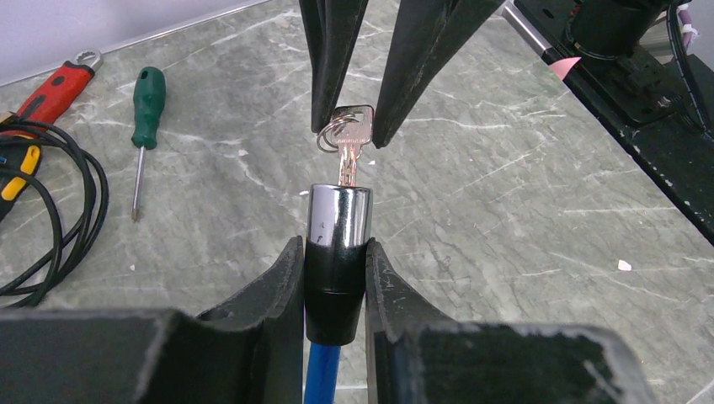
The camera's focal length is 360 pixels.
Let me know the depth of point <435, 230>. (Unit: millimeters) roughly 301 mm
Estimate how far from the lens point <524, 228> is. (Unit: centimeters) roughly 29.9 cm
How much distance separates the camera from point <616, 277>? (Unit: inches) roughly 11.0 in
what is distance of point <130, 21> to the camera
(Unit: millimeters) roughly 442 mm
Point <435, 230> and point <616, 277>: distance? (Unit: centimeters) roughly 14.2 cm
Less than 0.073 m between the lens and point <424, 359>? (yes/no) yes
